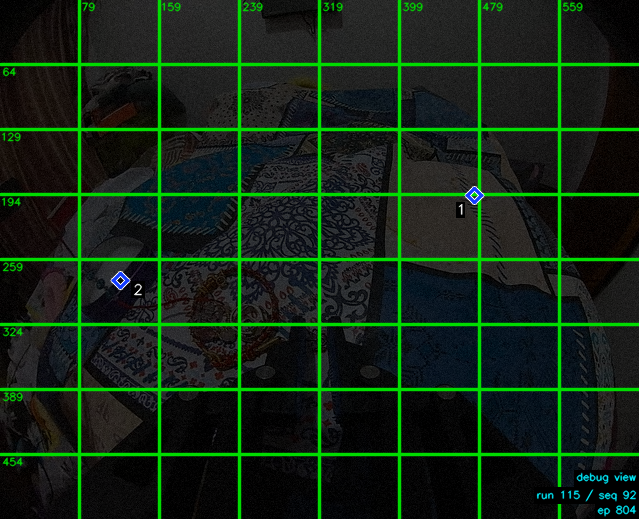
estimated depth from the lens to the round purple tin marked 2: 17.4 cm
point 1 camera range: 22.8 cm
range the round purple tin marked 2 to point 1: 37.3 cm
